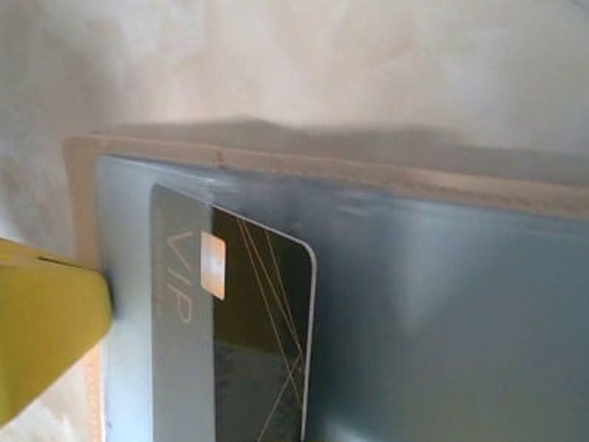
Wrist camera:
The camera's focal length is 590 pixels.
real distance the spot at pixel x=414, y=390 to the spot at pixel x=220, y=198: 5.4 centimeters
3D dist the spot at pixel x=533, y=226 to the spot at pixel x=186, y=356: 8.6 centimeters
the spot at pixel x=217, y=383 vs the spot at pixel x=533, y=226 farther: the spot at pixel x=217, y=383
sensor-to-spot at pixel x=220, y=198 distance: 12.2 centimeters
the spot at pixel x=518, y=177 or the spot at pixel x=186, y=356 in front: the spot at pixel x=518, y=177
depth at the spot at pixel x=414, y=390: 10.2 centimeters
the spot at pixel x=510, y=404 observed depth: 9.1 centimeters
